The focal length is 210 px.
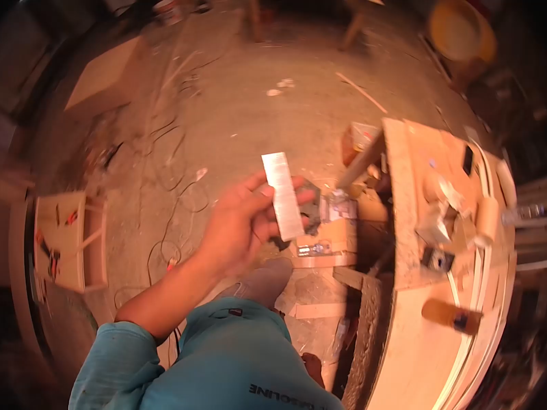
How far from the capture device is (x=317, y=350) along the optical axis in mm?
1174

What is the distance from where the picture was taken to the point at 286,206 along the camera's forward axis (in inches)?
10.31

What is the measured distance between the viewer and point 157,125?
4.542 feet

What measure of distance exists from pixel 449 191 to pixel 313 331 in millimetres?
1194

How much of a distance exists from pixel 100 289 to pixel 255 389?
64.92 inches

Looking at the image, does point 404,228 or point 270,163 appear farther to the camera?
point 404,228

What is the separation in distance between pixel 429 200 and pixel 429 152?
19.6cm

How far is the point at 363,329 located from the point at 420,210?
1.910ft

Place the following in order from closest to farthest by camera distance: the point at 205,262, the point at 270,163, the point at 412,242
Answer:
the point at 205,262, the point at 270,163, the point at 412,242

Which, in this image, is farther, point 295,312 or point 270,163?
point 295,312

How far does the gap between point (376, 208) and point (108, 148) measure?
2.143 meters

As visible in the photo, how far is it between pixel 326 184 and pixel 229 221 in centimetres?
126.4

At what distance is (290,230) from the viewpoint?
0.256 m

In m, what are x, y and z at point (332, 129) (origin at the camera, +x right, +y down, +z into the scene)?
(0.463, -0.590, 1.522)

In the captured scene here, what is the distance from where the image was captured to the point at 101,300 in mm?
1086

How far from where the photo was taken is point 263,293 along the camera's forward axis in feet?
2.028

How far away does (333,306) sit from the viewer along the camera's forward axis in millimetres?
1278

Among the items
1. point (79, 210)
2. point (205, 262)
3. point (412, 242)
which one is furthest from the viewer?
point (79, 210)

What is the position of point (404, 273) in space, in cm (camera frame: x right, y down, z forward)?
(44.4, 22.5, 58.1)

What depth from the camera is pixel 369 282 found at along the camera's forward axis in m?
0.816

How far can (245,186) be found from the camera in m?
0.261

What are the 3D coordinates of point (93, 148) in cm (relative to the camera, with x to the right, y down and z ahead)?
(-155.2, -50.7, 127.4)
